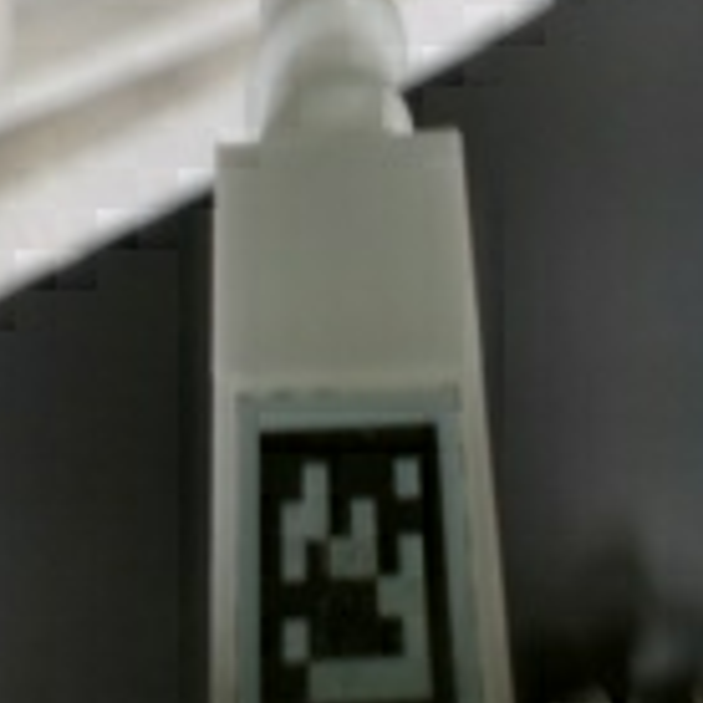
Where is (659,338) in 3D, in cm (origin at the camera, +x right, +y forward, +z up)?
(15.9, 42.8, 0.3)

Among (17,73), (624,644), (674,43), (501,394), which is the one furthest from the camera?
(624,644)

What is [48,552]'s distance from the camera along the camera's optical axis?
0.383 m

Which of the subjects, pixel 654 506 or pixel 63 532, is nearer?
pixel 63 532

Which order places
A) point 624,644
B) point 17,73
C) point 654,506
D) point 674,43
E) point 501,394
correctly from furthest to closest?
point 624,644 → point 654,506 → point 501,394 → point 674,43 → point 17,73

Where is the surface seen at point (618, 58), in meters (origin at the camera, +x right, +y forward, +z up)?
(0.111, 0.344, 0.068)

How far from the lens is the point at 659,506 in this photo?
49.5cm

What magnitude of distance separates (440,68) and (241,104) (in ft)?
0.295

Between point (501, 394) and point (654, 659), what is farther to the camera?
point (654, 659)

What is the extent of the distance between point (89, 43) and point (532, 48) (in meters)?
0.174

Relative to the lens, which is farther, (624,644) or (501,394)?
(624,644)

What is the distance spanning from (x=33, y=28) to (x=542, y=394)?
0.884 ft

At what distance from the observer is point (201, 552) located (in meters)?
0.411

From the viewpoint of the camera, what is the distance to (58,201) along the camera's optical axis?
0.270 meters

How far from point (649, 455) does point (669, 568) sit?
7.9 centimetres

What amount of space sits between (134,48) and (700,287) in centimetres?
29.6

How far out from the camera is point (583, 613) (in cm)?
52.6

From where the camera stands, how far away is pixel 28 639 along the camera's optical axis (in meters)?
0.406

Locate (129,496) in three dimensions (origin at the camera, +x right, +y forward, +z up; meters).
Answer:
(-0.107, 0.381, -0.039)

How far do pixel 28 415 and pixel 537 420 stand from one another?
0.255 metres

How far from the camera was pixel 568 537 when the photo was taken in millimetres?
484

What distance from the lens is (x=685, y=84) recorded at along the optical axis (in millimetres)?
359

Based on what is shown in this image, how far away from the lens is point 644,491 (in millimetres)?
484
